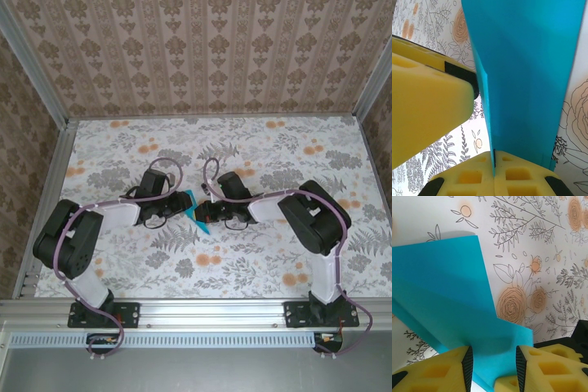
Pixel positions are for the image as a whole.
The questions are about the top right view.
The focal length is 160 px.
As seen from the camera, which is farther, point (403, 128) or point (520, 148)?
point (520, 148)

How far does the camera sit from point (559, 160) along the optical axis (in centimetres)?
8.0

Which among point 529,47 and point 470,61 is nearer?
point 529,47

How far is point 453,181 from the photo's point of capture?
0.06m

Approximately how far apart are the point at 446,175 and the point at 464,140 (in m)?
0.08

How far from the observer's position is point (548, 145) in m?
0.08

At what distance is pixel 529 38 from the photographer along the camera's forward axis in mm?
95

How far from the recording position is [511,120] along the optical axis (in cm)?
9.9

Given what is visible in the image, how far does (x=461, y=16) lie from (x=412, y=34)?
0.16 m

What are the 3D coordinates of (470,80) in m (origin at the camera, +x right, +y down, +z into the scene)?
(-0.012, -0.010, 0.094)

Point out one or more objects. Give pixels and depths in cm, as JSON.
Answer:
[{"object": "sheet", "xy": [527, 73], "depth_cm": 9.5}]

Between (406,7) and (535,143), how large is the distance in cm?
36.9

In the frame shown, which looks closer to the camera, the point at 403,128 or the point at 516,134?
the point at 403,128

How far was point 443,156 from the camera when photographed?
165mm

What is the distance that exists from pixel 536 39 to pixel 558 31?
13 millimetres

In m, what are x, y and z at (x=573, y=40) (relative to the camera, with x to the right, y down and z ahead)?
(0.042, -0.029, 0.079)

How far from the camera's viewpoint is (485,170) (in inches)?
2.68

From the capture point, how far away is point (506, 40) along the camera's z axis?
10.7 cm
